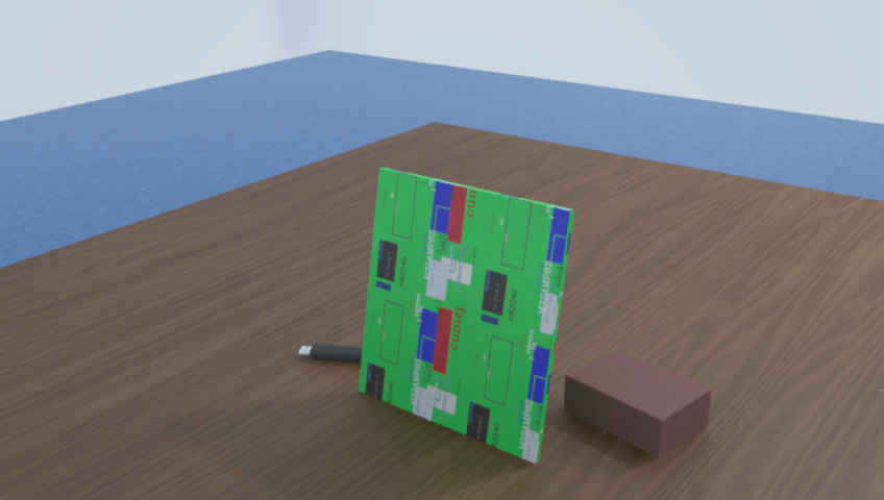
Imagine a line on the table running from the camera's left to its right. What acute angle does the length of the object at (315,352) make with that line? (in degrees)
Approx. 11 degrees
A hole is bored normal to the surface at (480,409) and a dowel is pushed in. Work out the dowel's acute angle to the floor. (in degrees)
Approx. 12 degrees
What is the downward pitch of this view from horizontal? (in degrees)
Approx. 22 degrees
